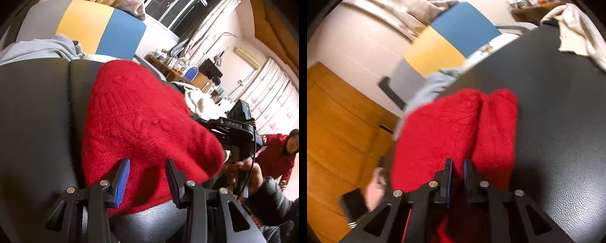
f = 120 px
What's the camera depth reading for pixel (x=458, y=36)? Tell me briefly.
About 26.7 inches.

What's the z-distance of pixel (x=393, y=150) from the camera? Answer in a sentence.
It's 26.1 inches away.

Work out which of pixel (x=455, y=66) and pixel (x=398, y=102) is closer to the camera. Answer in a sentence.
Pixel (x=455, y=66) is nearer.

